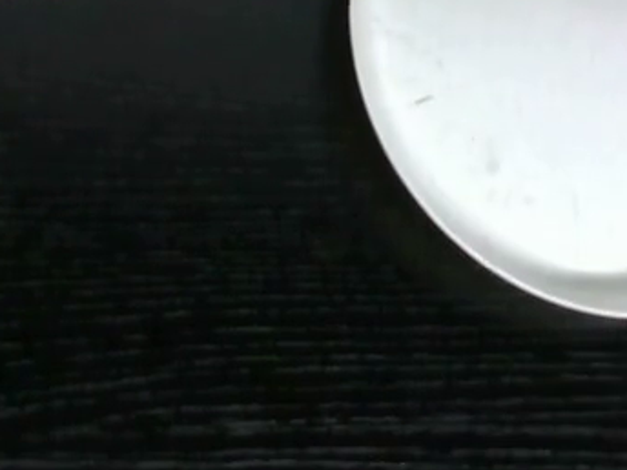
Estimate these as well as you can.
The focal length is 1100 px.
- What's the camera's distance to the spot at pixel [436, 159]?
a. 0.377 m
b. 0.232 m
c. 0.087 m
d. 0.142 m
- a
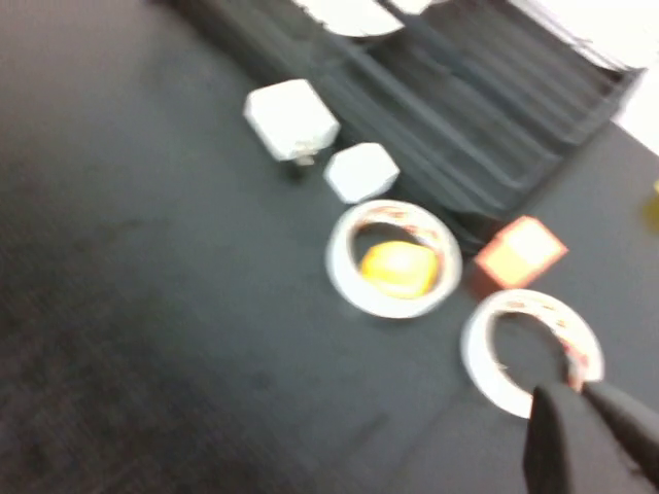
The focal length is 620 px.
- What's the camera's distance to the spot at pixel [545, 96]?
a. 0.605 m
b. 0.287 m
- a
